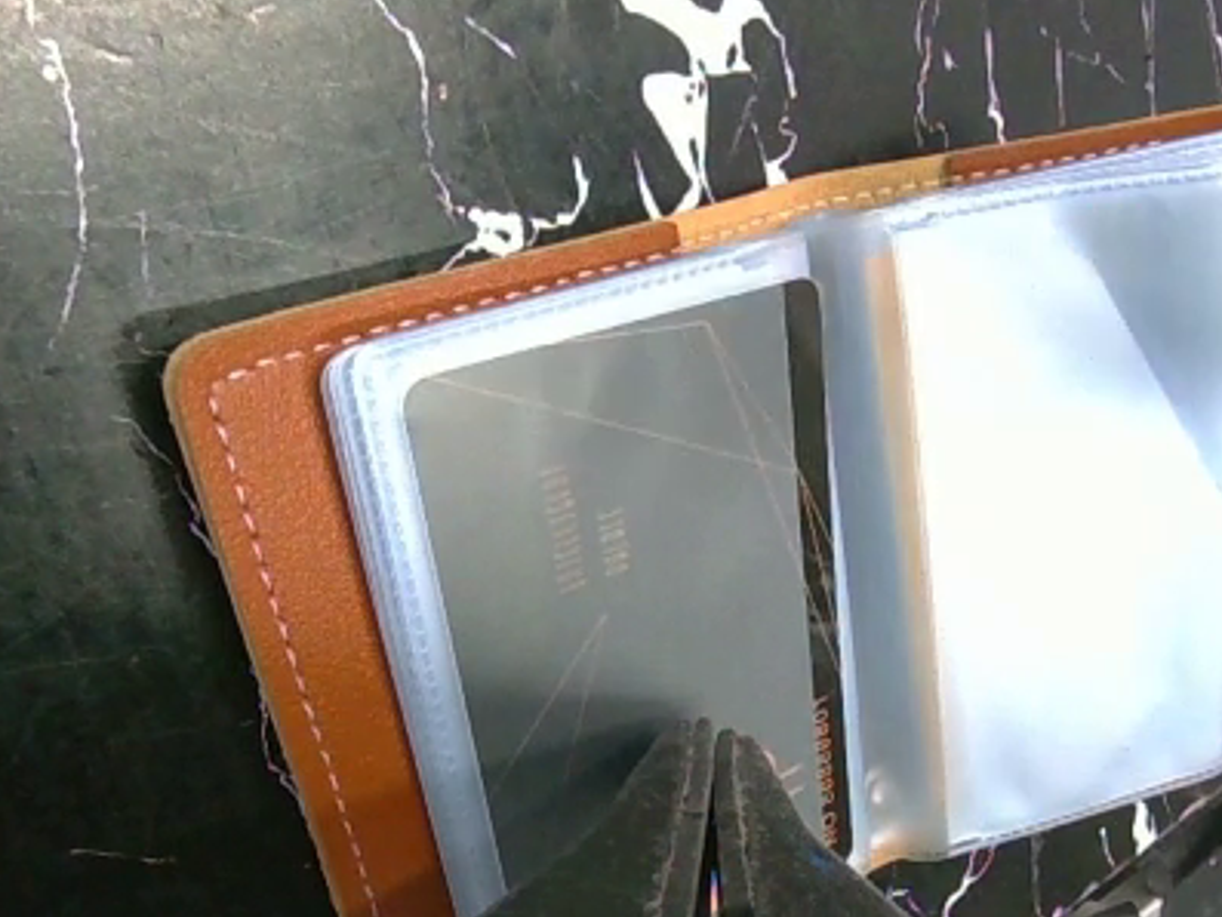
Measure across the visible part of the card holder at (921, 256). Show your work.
Actual size ≈ 9.7 cm
Opposite edges: (809, 178), (978, 840)
Size in pixels = √((978 − 809)² + (840 − 178)²) = 683 px
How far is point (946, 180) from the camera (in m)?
0.152
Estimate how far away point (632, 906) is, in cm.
8.9
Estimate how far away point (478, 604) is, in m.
0.129
